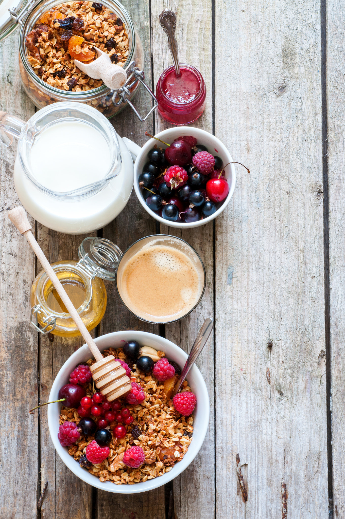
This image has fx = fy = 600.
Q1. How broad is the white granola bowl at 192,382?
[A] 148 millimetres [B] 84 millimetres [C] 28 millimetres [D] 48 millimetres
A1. A

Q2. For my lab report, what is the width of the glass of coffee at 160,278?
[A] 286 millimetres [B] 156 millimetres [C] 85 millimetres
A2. C

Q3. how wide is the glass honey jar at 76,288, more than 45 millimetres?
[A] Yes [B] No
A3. A

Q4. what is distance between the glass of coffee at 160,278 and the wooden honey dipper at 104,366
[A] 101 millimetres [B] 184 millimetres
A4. A

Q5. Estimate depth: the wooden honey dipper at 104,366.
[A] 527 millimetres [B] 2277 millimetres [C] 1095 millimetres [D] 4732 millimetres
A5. A

